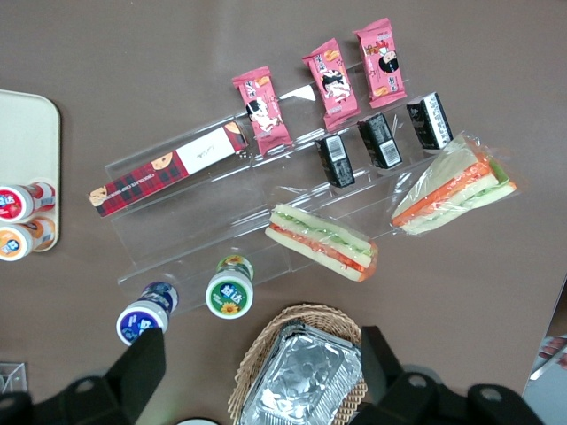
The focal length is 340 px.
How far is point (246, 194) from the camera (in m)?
0.60
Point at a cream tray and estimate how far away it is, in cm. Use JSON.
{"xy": [27, 133], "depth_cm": 56.3}
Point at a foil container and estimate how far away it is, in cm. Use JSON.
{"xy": [311, 376], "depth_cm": 61.4}
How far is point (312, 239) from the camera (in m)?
0.41
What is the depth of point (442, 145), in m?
0.46
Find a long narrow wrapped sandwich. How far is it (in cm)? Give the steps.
Location: (322, 241)
Edge pixels: (314, 260), (333, 221)
Span in pixels = sqrt((333 - 314)^2 + (260 - 221)^2) = 43 px
True span ≈ 5.2 cm
Distance = focal length * true span / span in pixels = 340 * 5.2 / 43 = 41.1 cm
